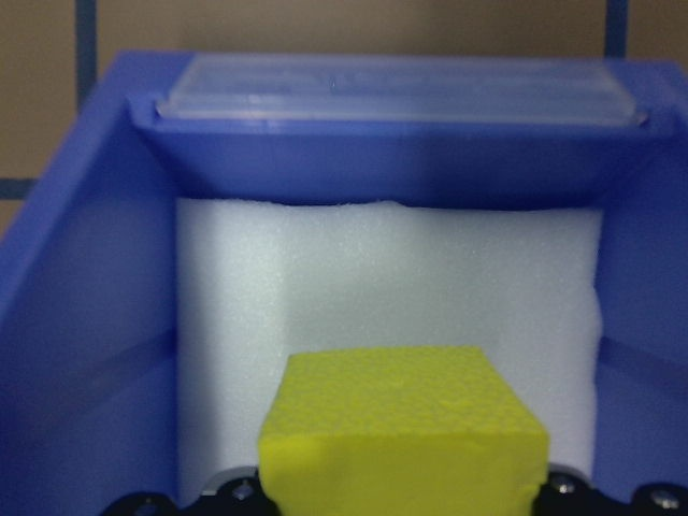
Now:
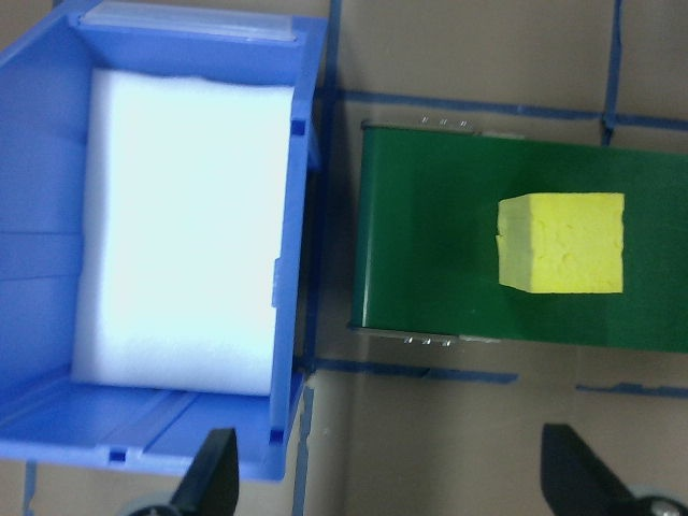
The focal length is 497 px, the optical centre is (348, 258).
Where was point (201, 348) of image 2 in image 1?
out of view
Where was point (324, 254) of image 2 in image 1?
hidden
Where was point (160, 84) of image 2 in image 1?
[313, 221]
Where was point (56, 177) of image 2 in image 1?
[129, 461]
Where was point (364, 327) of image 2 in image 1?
out of view
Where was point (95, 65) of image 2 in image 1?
[181, 192]
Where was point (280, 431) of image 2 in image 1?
out of view
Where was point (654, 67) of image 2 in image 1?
out of view
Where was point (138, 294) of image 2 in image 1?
out of view
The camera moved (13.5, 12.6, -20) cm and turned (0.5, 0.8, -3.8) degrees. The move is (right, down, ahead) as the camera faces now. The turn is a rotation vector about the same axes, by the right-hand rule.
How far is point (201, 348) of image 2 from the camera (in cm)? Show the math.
Match in image 1: out of view, so can't triangulate
Estimated depth ≈ 40.8 cm
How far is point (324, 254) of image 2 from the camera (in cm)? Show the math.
Match in image 1: hidden, so can't triangulate
Estimated depth ≈ 43.6 cm
